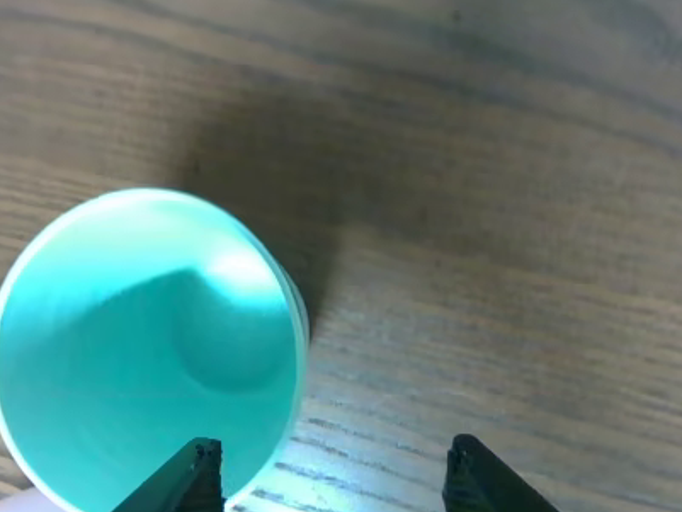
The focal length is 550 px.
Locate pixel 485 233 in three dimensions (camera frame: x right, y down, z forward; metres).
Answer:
(0.053, -0.008, 0.205)

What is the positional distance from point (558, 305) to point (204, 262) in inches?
5.13

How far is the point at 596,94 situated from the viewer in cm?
20.5

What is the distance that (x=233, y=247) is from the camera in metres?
0.20

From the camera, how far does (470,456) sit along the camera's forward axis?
7.8 cm

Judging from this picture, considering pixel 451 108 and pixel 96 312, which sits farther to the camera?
pixel 451 108

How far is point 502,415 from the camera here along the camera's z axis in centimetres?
20.1

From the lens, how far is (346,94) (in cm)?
21.1

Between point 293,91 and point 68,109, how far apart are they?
91 millimetres

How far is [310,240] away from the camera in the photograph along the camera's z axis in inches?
8.23

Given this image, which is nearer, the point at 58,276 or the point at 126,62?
the point at 58,276

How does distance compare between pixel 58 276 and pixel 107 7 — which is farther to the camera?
pixel 107 7

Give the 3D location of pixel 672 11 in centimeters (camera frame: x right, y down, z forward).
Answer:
(11.9, -8.8, 20.4)

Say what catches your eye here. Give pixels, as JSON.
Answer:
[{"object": "teal cup", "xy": [140, 371]}]

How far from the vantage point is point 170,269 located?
195 millimetres

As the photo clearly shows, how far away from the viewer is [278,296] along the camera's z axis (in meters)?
0.21

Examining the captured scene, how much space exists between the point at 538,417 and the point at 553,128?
10.5 cm

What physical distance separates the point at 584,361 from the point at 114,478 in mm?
159
